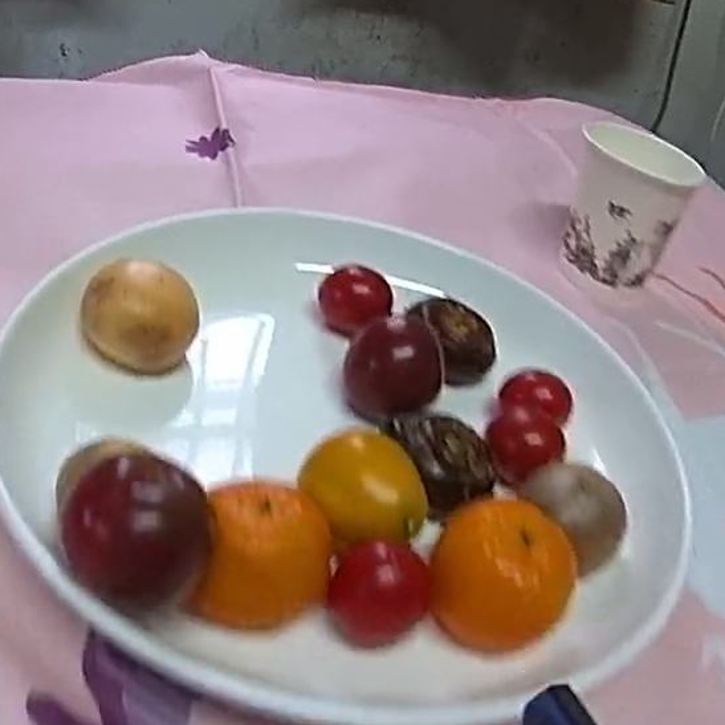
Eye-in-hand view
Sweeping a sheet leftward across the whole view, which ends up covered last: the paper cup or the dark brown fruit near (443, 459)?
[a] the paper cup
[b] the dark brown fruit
[b]
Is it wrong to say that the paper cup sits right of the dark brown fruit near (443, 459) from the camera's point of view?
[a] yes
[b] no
[b]
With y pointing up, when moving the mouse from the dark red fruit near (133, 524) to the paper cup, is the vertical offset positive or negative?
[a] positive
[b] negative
[a]
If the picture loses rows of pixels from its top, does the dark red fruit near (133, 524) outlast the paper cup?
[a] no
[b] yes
[b]
